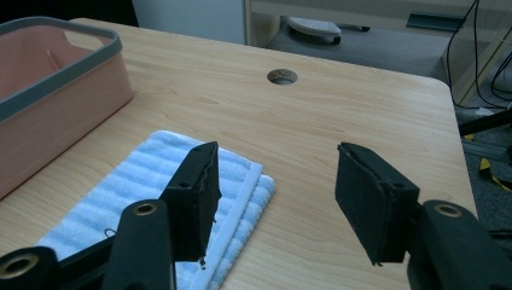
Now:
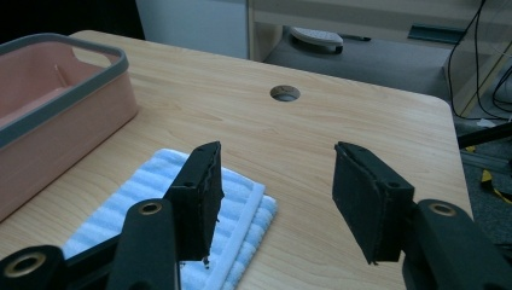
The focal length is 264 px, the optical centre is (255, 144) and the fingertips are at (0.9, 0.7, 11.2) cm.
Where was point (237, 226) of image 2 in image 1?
[235, 204]
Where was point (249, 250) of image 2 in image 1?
[246, 228]
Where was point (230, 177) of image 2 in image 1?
[227, 156]
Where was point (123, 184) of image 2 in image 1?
[118, 165]
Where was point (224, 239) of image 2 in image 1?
[221, 217]
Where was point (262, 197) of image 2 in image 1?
[260, 176]
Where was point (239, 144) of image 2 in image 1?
[236, 126]
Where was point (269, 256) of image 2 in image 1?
[268, 234]
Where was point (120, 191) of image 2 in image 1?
[115, 172]
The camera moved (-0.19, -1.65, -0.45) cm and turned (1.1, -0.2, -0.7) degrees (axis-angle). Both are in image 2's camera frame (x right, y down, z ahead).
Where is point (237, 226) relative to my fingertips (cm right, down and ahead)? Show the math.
Match in image 1: (235, 204)
Lens distortion: small
With the camera's turn undone = (235, 204) rotated by (-1.1, 0.2, 0.7) degrees = (235, 209)
Shift in y = 209 - 226 = -17 px
Pixels from centre = 209 - 144 = 65 px
Depth = (focal length × move down - pixels from centre × move ahead) / shift = (264 × (-1.65) - 65 × (-0.45)) / (-17) = (-435.6 - (-29.25)) / (-17) = -406.35 / (-17) = 23.9 cm
Right of the camera = (x - centre x) × depth / focal length = (237 - 255) × 23.9 / 264 = -1.6 cm
Down from the camera = (y - centre y) × depth / focal length = (226 - 144) × 23.9 / 264 = 7.4 cm
From the fingertips = (right, down, depth) - fingertips = (-1.6, 7.4, 23.9) - (0.9, 0.7, 11.2) = (-2.5, 6.7, 12.7) cm
Is that point where the fingertips would close? no
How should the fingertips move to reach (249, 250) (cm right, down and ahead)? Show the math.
Match in image 1: (246, 228)
Lens distortion: small
With the camera's turn undone = (246, 228) rotated by (-1.1, 0.2, 0.7) degrees = (246, 233)
Shift in y = 233 - 250 = -17 px
Pixels from centre = 233 - 144 = 89 px
Depth = (focal length × move down - pixels from centre × move ahead) / shift = (264 × (-1.65) - 89 × (-0.45)) / (-17) = (-435.6 - (-40.05)) / (-17) = -395.55 / (-17) = 23.3 cm
Right of the camera = (x - centre x) × depth / focal length = (249 - 255) × 23.3 / 264 = -0.5 cm
Down from the camera = (y - centre y) × depth / focal length = (250 - 144) × 23.3 / 264 = 9.4 cm
From the fingertips = (right, down, depth) - fingertips = (-0.5, 9.4, 23.3) - (0.9, 0.7, 11.2) = (-1.4, 8.7, 12.1) cm
Is that point where the fingertips would close? no
